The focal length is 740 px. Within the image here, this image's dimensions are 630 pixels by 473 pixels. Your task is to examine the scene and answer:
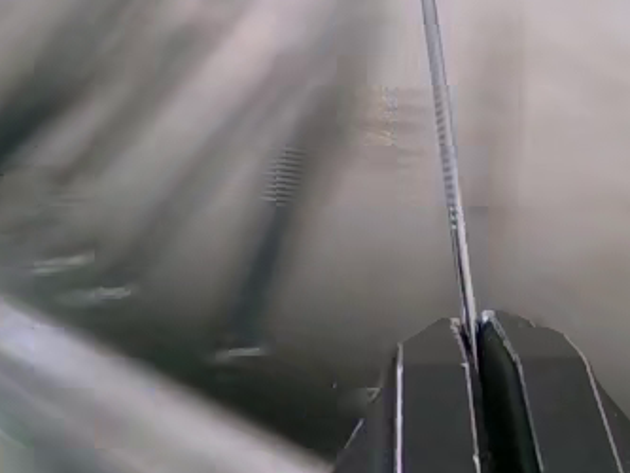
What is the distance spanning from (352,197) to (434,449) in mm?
131

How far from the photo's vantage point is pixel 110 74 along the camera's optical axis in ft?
0.834

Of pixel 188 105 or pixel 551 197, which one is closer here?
pixel 551 197

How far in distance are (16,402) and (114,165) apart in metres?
0.074

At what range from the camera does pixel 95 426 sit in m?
0.183

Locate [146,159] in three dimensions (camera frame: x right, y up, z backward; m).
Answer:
(-0.049, 0.022, -0.227)

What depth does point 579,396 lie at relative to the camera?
6.8 centimetres

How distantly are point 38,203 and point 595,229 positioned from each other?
0.529 feet

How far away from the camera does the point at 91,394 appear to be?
7.40 inches

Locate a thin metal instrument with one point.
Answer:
[441,108]

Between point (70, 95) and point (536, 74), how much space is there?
0.150m

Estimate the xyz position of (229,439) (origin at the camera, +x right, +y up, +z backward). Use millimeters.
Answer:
(-19, -46, -167)

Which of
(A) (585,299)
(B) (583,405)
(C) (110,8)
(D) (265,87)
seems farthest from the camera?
(C) (110,8)

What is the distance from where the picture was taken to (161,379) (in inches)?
7.18

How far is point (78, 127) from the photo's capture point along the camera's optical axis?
9.65 inches

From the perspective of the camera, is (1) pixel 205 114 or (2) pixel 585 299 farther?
(1) pixel 205 114

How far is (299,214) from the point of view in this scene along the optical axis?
19.5 cm

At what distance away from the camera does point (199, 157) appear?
220 millimetres
